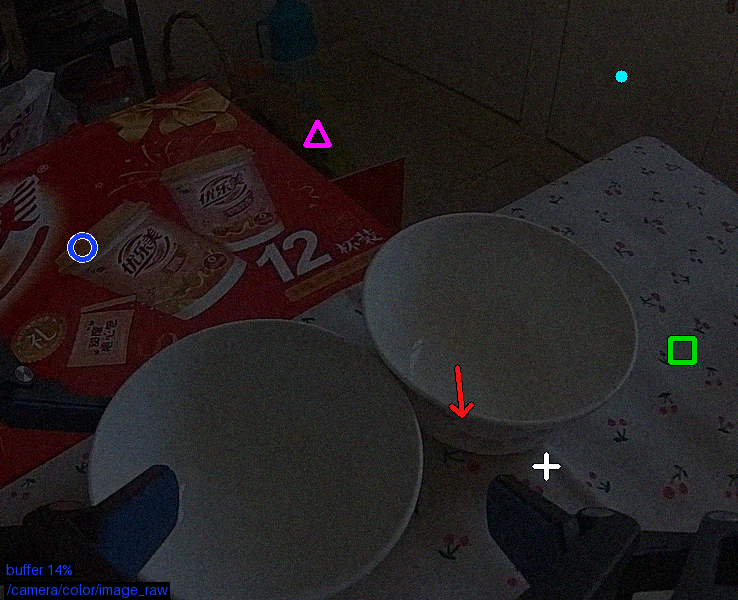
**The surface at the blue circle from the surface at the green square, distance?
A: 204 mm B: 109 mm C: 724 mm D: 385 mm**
D

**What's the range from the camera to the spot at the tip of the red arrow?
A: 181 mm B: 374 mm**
A

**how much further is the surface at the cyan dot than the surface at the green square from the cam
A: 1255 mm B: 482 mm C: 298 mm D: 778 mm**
D

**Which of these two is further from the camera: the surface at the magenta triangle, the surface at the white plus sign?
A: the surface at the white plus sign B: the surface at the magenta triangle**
B

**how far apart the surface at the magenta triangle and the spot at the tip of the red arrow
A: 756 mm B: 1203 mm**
B

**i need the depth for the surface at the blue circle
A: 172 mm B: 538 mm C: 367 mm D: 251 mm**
C

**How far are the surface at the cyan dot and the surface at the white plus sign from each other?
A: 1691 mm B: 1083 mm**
B

